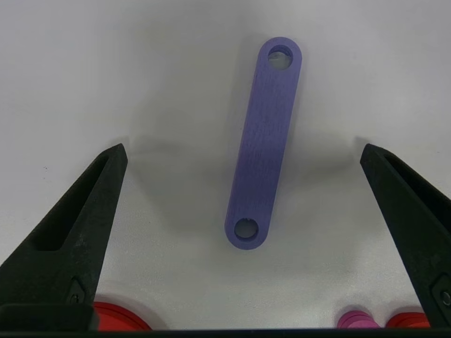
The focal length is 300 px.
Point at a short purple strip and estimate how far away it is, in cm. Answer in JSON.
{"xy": [263, 141], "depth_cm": 12.3}
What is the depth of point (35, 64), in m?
0.135
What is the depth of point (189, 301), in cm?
13.4
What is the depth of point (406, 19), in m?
0.134
